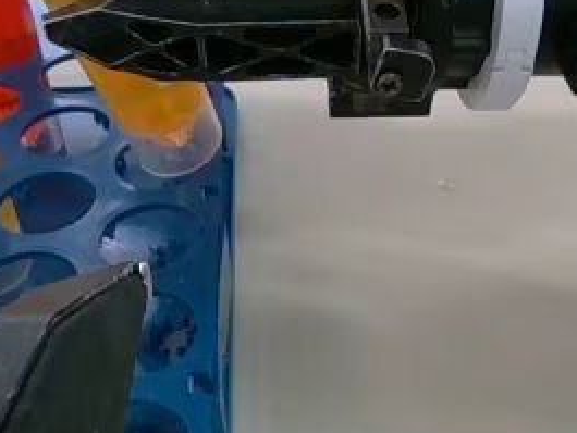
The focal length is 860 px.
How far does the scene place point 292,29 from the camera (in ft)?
0.665

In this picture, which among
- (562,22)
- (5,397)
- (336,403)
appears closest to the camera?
(5,397)

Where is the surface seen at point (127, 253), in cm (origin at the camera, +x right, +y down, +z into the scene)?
(-4.4, 1.0, 24.1)

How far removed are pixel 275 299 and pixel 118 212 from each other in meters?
0.064

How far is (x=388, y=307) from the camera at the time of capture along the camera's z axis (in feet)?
0.915

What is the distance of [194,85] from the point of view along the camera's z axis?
0.241 meters

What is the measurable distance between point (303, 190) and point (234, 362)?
0.085m

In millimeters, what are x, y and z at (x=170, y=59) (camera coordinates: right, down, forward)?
(-28, -38, 215)

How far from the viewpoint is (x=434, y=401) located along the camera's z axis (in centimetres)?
24.9

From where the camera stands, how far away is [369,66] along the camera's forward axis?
19.7cm

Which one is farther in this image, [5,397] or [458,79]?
[458,79]

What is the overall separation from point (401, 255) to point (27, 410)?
23.5 cm

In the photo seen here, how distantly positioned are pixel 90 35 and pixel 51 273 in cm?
6.6

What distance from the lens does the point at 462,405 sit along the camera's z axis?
24.6 cm

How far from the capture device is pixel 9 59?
316 millimetres

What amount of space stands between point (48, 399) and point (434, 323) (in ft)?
0.687

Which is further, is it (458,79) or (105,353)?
(458,79)

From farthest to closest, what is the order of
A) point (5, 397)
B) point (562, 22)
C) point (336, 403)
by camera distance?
point (336, 403) > point (562, 22) > point (5, 397)

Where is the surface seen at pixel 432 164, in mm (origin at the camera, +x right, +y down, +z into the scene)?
(56, -20, 335)

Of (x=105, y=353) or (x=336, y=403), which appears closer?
(x=105, y=353)

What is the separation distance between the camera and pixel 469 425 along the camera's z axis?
9.50 inches

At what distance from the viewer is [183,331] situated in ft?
0.714

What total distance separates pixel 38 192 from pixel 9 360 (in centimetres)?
20.1
